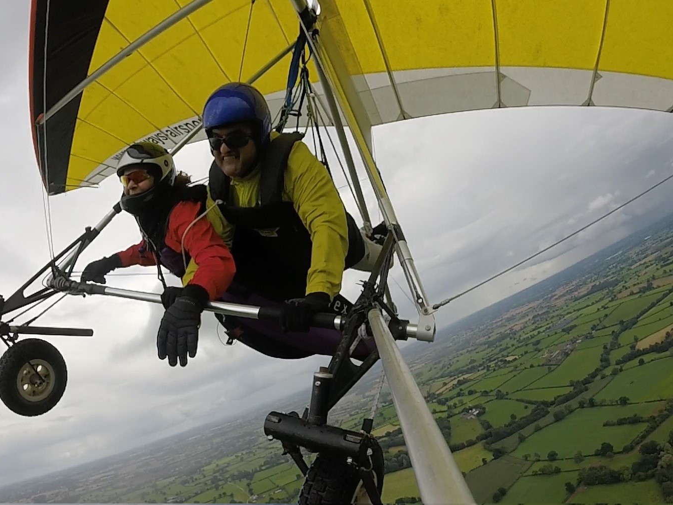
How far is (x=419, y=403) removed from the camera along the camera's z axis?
0.70 m

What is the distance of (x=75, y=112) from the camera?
4179 mm

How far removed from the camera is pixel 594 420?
1649 centimetres

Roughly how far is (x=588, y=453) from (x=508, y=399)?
5027mm

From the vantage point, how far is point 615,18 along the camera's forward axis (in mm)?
3219

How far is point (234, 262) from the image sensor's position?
2150mm

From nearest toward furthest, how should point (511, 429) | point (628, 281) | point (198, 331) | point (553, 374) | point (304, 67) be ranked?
point (198, 331), point (304, 67), point (511, 429), point (553, 374), point (628, 281)

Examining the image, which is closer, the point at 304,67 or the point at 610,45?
the point at 304,67

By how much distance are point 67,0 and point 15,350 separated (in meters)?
2.41

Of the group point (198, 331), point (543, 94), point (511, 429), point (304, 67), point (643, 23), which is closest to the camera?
point (198, 331)

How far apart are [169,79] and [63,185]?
1.61 metres

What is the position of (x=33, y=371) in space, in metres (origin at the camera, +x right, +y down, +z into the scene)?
(-2.24, 0.87, 3.51)

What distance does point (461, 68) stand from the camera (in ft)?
12.7

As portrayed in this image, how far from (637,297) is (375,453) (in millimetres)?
25031

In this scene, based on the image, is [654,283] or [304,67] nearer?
[304,67]

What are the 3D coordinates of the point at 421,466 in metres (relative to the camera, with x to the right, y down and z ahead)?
(0.09, 0.22, 0.49)

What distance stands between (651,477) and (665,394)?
3.43 meters

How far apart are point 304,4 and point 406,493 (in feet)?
20.6

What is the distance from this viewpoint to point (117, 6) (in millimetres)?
3622

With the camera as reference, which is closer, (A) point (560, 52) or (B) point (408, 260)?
(B) point (408, 260)

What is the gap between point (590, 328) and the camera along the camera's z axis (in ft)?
74.7

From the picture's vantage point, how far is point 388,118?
4.34 meters

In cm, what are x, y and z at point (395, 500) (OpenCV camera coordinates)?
(63, 265, 508)
